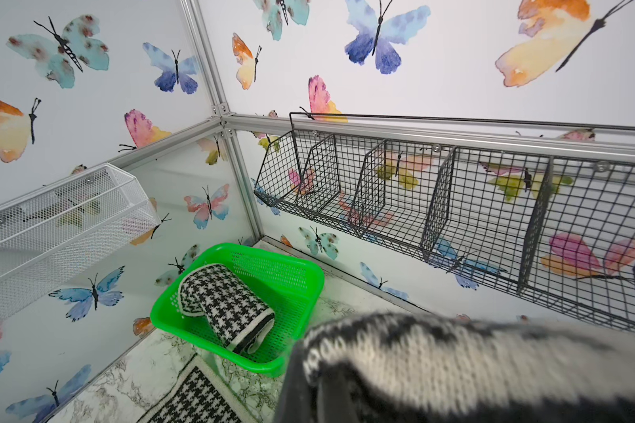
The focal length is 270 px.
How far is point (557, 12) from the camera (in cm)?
29.9
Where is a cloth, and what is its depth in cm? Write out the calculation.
Position in the image: (212, 293)
Edge pixels: (186, 276), (264, 337)
Apparent span = sqrt((264 - 186)**2 + (337 - 276)**2) = 99 px
Real span ~ 23.5 cm
Depth = focal length * real span / apparent span = 270 * 23.5 / 99 = 64.1 cm
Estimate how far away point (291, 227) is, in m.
0.85
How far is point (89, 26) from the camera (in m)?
0.53
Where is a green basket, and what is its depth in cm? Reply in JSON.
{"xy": [286, 281], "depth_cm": 71.1}
